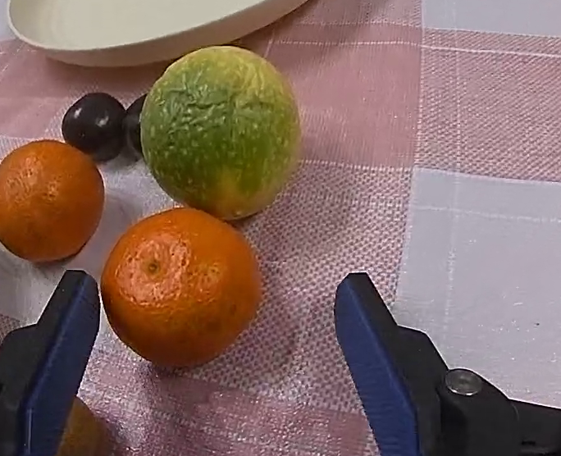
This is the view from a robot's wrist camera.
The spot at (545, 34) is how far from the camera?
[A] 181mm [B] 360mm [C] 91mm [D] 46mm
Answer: A
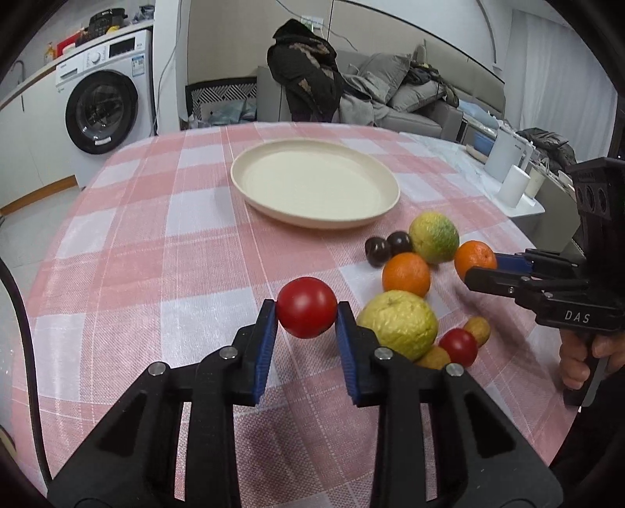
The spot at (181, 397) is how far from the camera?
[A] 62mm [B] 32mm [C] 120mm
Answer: A
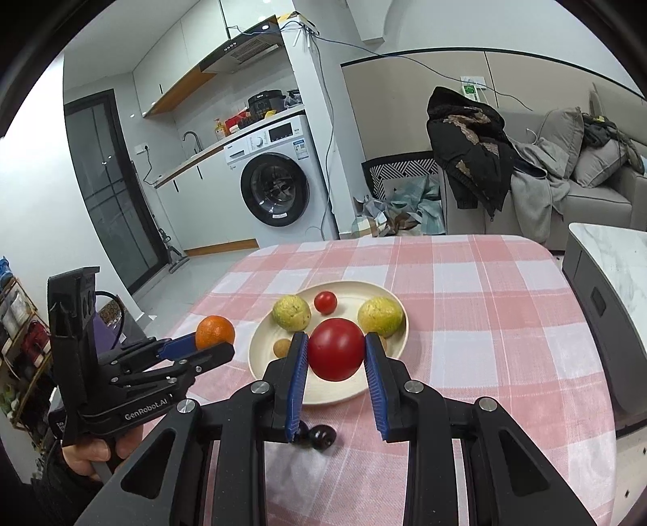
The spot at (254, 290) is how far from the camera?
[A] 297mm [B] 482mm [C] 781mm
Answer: B
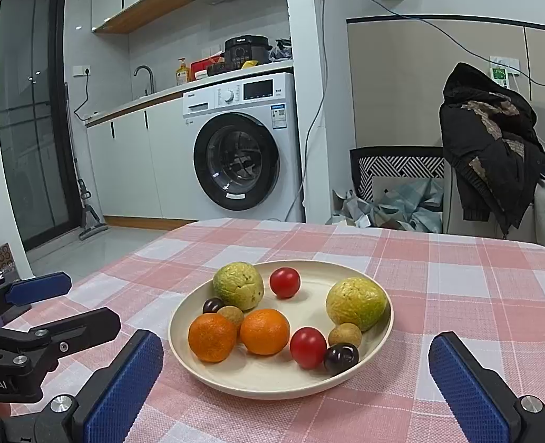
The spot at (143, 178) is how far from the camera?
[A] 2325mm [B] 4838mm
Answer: A
